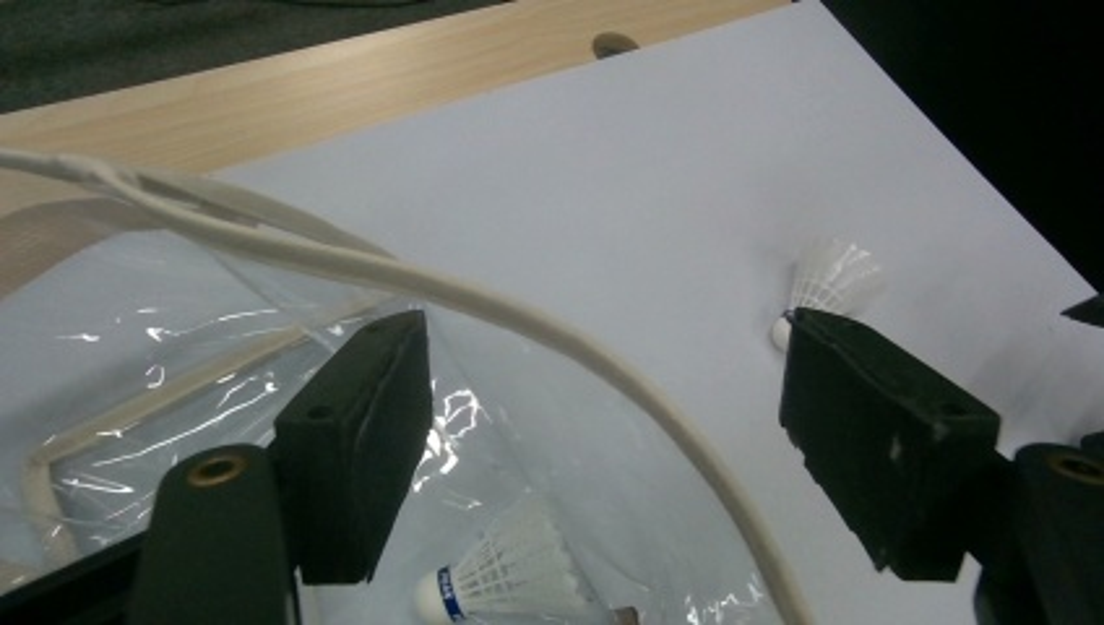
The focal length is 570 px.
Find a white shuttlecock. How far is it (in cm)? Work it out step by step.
Location: (837, 274)
Endpoints: (772, 340), (862, 250)
Span in the image = √((862 − 772)² + (340 − 250)²) = 127 px
Physical span ≈ 8.4 cm
Depth = focal length × physical span ÷ span in the image = 570 × 8.4 ÷ 127 = 37.7 cm
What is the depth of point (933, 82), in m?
0.589
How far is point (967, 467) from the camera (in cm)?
6.8
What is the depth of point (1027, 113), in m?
0.596
